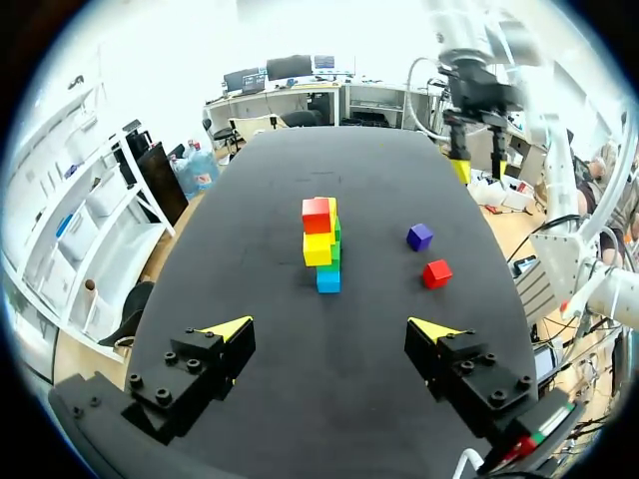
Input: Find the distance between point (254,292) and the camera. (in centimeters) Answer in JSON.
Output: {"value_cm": 29.3}
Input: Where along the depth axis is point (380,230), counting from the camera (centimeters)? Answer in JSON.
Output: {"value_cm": 36.8}
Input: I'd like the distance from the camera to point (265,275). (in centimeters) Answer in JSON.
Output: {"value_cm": 31.2}
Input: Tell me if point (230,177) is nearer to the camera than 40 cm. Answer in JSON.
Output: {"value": false}
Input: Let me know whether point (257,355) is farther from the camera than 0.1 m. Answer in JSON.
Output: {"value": true}
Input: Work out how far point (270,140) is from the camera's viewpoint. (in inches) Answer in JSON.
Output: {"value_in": 26.5}
